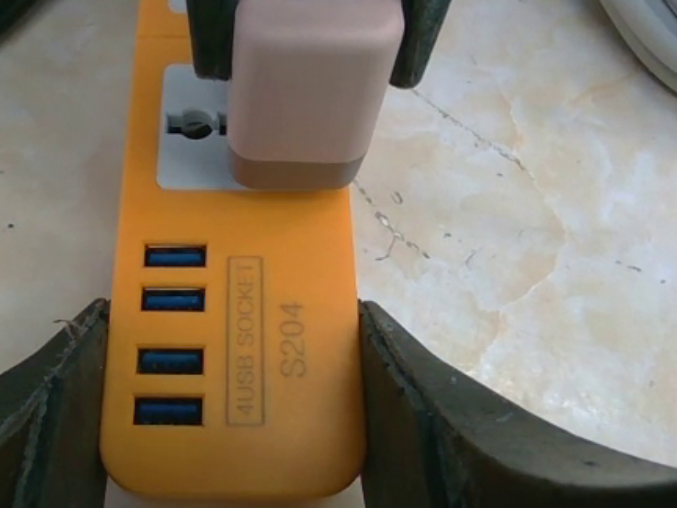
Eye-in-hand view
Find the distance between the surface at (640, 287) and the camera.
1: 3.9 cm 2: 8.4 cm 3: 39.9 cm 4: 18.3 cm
4
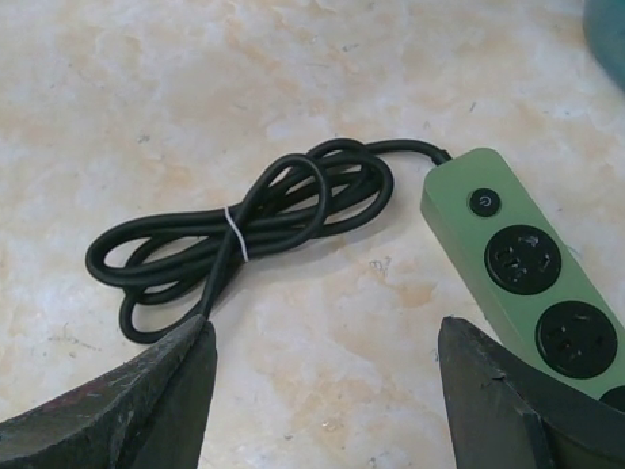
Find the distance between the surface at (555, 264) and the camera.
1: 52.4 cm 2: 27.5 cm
2
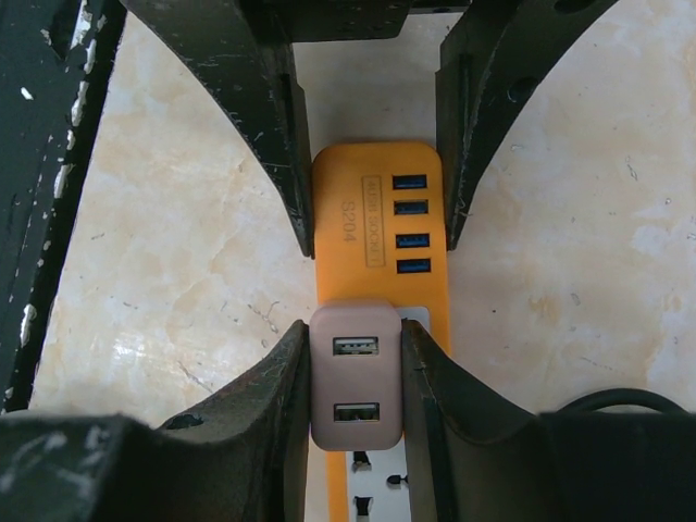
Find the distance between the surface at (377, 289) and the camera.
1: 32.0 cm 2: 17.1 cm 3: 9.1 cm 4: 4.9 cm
2
